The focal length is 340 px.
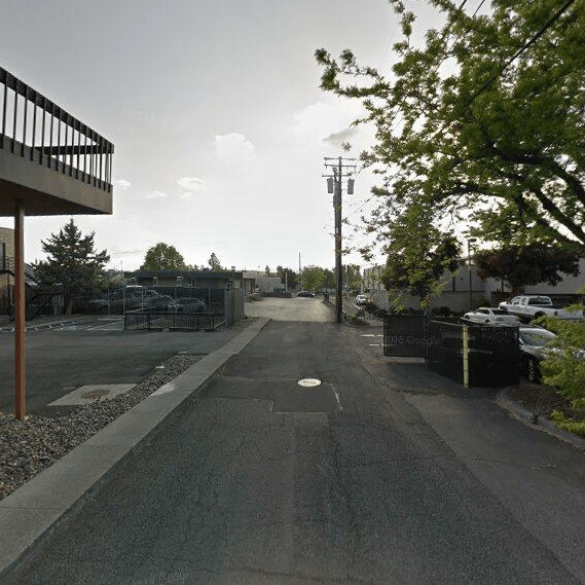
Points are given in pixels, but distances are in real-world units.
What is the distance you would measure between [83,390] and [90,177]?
5001 mm

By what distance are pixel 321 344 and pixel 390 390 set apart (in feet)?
22.0

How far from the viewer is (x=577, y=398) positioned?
5.50 m

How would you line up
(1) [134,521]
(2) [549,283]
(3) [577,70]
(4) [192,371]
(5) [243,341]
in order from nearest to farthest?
(1) [134,521], (3) [577,70], (4) [192,371], (5) [243,341], (2) [549,283]

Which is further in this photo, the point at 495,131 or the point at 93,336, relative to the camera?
the point at 93,336

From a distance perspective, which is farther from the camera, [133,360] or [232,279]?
[232,279]

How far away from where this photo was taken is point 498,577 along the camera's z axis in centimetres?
284

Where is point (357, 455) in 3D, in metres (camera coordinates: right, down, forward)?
(0.94, 2.36, 5.04)

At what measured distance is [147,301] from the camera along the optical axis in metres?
26.2

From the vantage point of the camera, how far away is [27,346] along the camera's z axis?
47.2ft

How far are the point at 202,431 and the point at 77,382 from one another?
504 centimetres

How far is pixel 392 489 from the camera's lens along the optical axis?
413 centimetres

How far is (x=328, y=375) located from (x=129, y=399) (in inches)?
200

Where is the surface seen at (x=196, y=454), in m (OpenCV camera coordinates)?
(-1.37, 2.33, 5.02)

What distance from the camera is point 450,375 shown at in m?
9.50

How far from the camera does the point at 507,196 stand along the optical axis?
682 cm

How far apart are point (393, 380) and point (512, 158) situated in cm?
596

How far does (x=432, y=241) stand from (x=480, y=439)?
192 inches

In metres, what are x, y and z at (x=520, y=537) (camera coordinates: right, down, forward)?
(2.17, 2.32, 3.31)

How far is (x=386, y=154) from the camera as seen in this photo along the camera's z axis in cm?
773

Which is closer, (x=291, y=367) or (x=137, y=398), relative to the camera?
(x=137, y=398)

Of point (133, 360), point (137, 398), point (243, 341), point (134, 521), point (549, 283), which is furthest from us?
point (549, 283)

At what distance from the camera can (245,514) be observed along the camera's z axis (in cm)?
366
